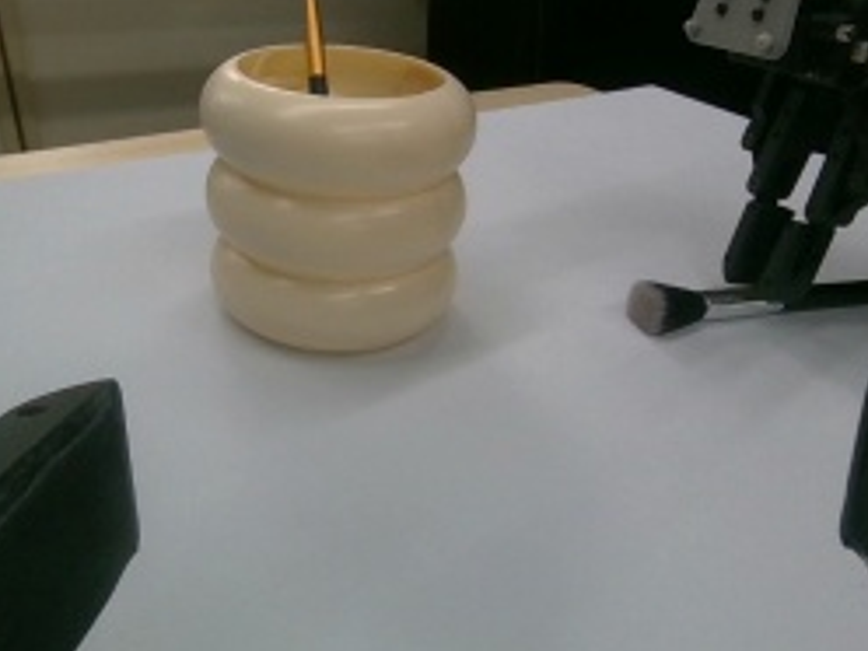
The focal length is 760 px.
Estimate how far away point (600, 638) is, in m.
0.20
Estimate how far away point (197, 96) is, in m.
1.63
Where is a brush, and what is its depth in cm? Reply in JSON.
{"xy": [666, 309], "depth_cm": 32.9}
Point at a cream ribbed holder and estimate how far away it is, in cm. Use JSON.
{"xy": [334, 176], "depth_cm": 25.5}
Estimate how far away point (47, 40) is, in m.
1.38
